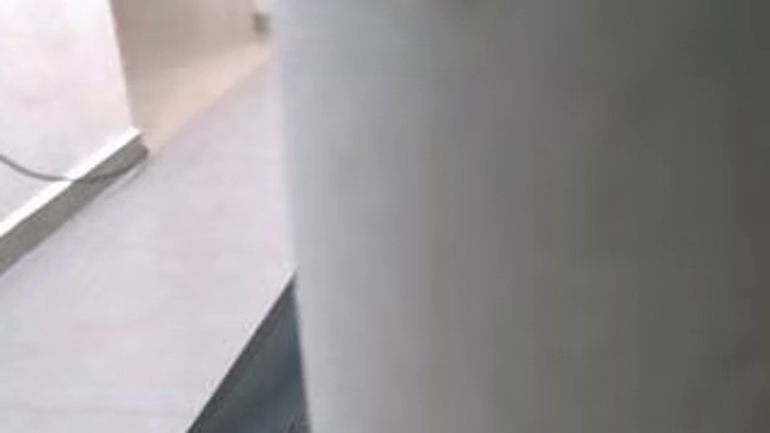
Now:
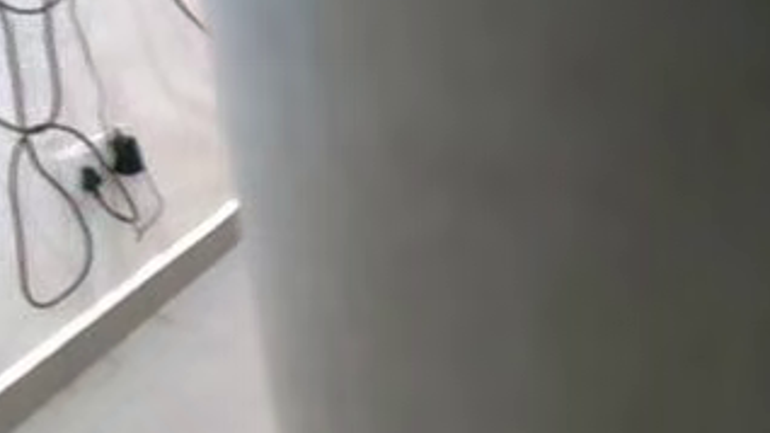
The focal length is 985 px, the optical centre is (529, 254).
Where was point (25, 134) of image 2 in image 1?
out of view
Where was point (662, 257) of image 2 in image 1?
out of view
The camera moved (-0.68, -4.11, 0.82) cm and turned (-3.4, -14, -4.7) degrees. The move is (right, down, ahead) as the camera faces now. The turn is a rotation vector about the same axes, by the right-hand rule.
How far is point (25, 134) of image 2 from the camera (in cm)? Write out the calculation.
In image 1: out of view, so can't triangulate
Depth ≈ 121.0 cm
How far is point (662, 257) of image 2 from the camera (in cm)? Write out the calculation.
In image 1: out of view, so can't triangulate
Depth ≈ 4.7 cm
